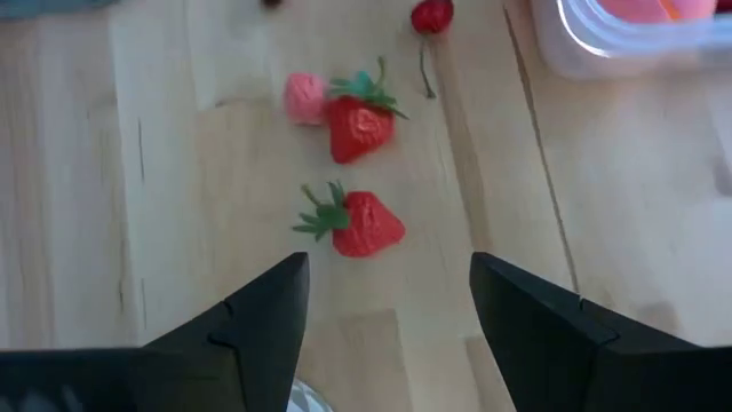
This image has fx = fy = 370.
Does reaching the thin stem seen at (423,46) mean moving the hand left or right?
right
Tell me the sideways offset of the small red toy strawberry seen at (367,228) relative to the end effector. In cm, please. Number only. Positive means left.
1.0
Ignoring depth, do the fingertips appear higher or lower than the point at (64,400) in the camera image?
higher
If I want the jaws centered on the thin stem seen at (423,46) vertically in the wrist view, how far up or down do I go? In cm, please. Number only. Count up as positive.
6.5
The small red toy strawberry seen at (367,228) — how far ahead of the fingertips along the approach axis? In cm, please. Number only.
5.5
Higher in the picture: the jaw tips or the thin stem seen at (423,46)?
the thin stem seen at (423,46)
